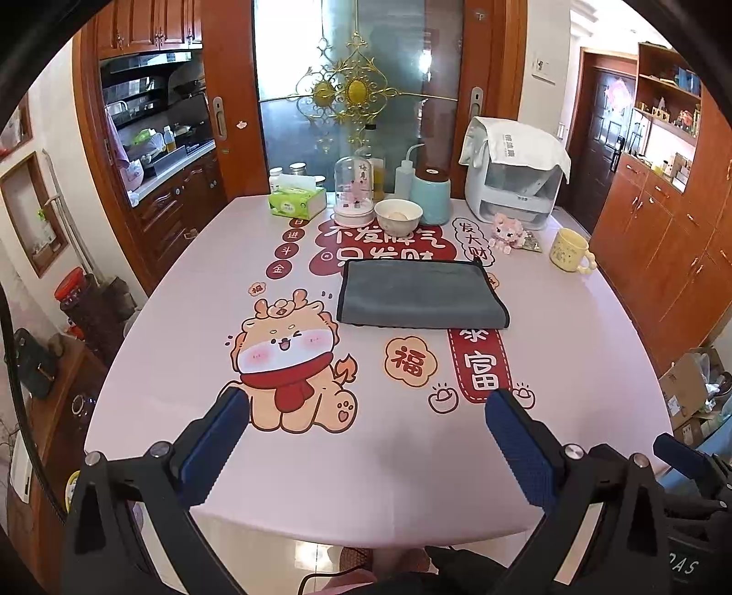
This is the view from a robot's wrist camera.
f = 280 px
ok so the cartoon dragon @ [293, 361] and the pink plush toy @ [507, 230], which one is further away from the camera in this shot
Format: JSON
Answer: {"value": "pink plush toy"}
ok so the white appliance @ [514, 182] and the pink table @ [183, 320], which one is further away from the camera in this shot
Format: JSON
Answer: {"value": "white appliance"}
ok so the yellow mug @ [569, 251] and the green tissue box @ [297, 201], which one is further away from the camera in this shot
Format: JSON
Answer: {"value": "green tissue box"}
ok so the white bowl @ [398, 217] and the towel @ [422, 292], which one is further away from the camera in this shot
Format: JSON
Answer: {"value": "white bowl"}
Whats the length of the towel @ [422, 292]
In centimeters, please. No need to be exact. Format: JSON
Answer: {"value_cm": 30}
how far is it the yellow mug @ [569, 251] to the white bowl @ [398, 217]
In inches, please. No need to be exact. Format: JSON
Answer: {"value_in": 17}
